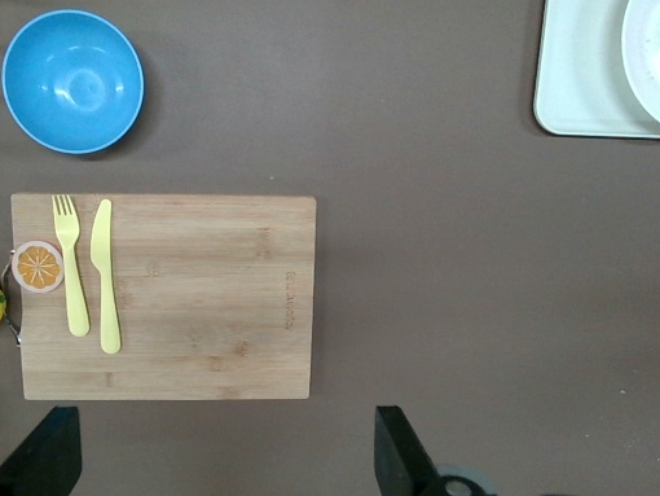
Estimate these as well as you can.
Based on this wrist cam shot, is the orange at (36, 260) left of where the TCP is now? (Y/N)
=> Y
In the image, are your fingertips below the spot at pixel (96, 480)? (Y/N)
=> N.
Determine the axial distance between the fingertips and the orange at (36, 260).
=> Looks like 15.0 in.
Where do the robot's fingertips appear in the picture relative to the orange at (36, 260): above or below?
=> In the picture, the robot's fingertips are below the orange at (36, 260).
